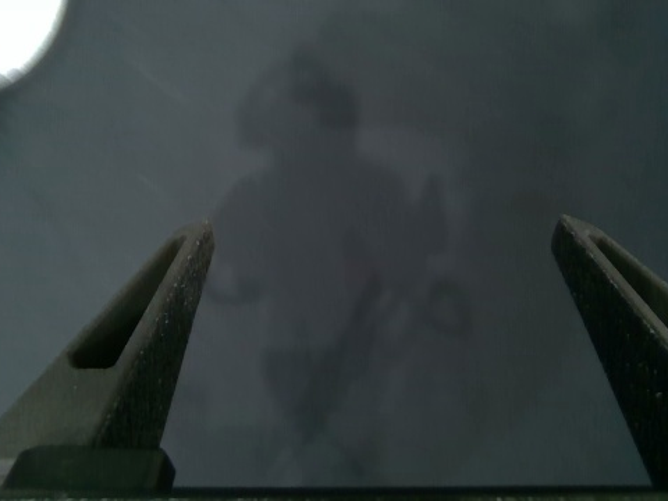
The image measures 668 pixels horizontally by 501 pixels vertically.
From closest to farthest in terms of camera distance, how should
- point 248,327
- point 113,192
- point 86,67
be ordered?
point 86,67, point 113,192, point 248,327

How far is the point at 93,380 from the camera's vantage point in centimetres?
7.4

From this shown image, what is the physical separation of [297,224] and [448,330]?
0.117 m

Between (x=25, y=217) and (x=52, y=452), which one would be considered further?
(x=25, y=217)

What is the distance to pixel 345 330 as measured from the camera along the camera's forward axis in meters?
0.278

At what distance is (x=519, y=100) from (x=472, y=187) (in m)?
0.051

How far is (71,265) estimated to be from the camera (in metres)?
0.254

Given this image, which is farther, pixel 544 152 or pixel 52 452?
pixel 544 152

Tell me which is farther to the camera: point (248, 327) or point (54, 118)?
point (248, 327)

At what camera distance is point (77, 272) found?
0.255 m

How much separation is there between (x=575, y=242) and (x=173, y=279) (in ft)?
0.308

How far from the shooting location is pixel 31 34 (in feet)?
0.686

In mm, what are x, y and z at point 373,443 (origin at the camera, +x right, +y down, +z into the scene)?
(27, 133, 309)

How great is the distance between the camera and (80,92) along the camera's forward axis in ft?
0.738

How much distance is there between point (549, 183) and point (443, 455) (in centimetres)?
19.9

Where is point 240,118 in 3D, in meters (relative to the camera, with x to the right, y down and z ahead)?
(-0.048, -0.068, 0.234)

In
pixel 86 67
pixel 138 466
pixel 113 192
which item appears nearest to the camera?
pixel 138 466

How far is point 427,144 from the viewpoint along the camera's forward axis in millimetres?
243

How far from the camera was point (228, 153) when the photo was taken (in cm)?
23.9

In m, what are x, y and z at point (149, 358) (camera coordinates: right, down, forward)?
(-0.034, 0.020, 0.083)

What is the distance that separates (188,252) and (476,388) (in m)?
0.251

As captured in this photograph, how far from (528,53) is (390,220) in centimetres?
11.2

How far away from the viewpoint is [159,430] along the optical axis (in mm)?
91
